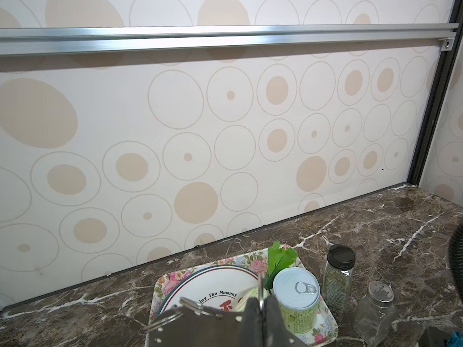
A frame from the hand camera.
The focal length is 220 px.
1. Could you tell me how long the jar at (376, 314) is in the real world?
roughly 8.9 centimetres
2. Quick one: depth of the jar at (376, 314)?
roughly 30.6 centimetres
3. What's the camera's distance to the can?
roughly 35.7 centimetres
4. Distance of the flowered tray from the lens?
roughly 47.7 centimetres
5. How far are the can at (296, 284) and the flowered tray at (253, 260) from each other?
roughly 14.2 centimetres
